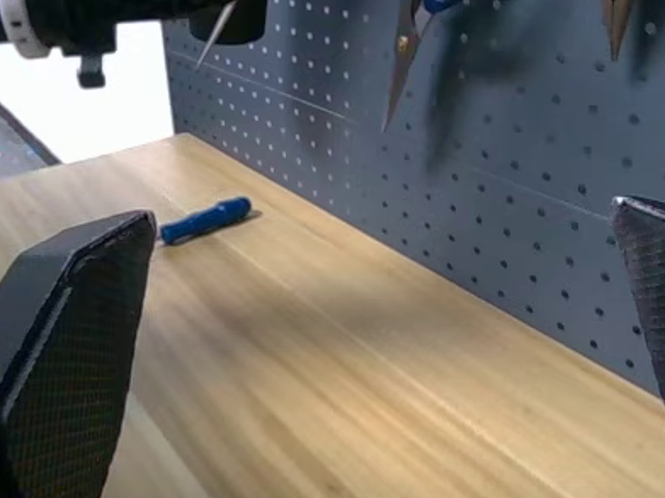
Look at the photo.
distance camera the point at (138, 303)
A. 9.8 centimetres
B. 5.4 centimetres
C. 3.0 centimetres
A
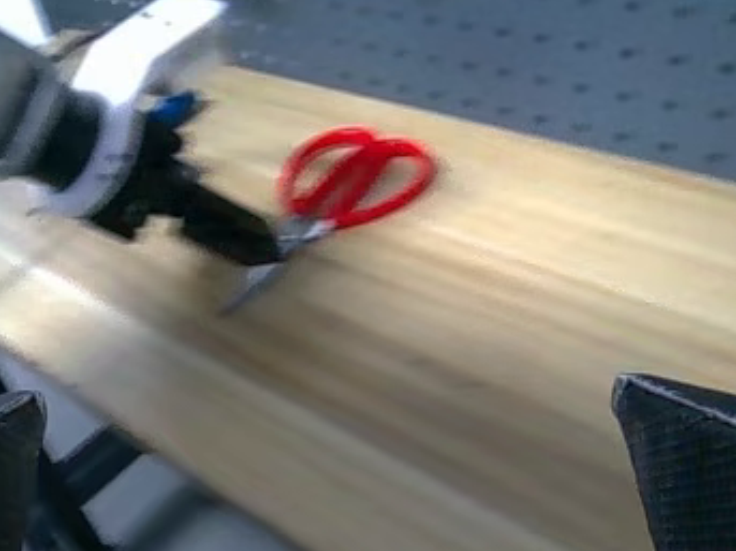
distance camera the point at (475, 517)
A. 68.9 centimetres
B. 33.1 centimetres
B
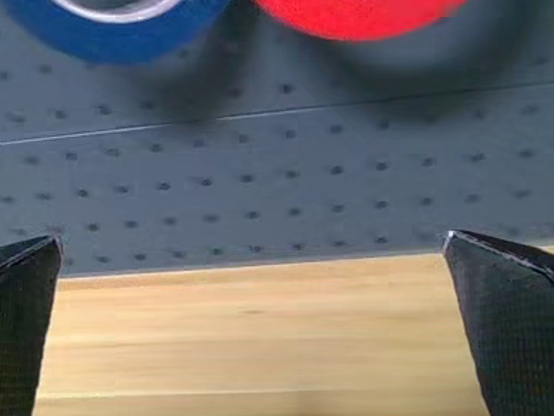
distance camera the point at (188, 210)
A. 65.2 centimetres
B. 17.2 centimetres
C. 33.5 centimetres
C
